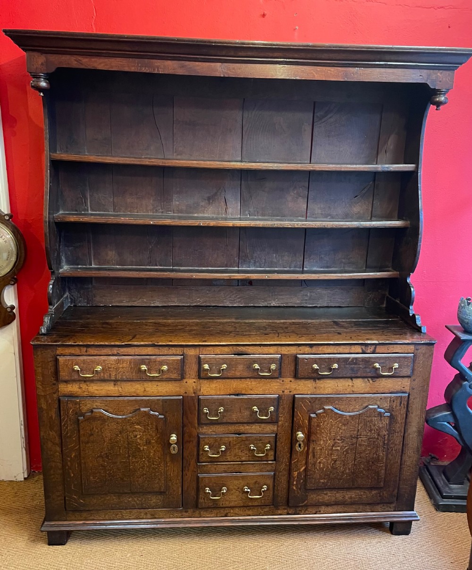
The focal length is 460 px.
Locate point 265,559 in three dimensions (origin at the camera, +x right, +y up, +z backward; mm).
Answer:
(133, -1221, -2023)

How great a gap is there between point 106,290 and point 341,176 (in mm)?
1292

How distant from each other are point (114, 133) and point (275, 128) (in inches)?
29.9

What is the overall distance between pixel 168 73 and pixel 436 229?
1.55m

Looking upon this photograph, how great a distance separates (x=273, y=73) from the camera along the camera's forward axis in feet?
5.99

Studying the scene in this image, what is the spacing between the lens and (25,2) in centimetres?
201

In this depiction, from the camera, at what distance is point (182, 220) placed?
2.06 m

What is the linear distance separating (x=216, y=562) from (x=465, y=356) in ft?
5.56

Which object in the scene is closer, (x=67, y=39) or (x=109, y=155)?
(x=67, y=39)

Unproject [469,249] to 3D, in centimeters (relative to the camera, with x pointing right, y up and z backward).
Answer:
(125, 19, -244)

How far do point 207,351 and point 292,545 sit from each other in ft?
3.34

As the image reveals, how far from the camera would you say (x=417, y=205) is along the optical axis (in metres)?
2.10

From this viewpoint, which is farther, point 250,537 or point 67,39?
point 250,537

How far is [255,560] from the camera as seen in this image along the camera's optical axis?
2.02 metres

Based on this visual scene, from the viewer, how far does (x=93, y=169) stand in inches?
84.7

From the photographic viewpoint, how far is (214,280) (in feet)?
7.61

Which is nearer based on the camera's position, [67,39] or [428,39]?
[67,39]

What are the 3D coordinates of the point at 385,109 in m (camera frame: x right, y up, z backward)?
(0.72, 0.84, -2.19)

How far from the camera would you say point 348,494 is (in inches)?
83.0

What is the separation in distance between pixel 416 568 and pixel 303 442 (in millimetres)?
736

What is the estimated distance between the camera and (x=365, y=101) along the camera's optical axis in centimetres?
216
